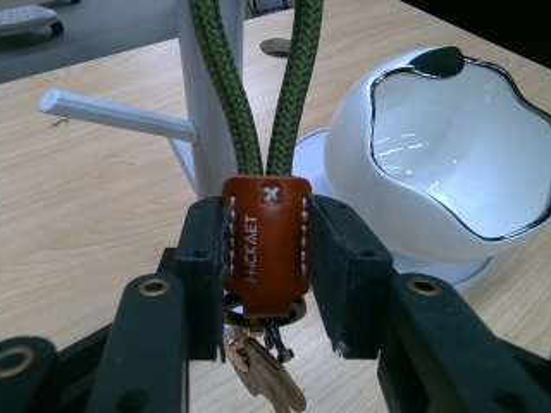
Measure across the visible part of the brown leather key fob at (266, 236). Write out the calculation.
Real size ~ 3.5 cm
Edge pixels: (266, 176), (266, 317)
Size in pixels = 317 - 176 = 141 px
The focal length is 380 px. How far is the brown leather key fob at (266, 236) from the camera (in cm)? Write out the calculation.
Distance from the camera = focal length * real size / size in pixels = 380 * 3.5 / 141 = 9.4 cm
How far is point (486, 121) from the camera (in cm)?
25.2
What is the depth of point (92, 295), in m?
0.240
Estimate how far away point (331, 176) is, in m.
0.235
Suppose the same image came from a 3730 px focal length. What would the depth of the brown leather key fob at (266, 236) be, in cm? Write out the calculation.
Distance from the camera = focal length * real size / size in pixels = 3730 * 3.5 / 141 = 92.6 cm
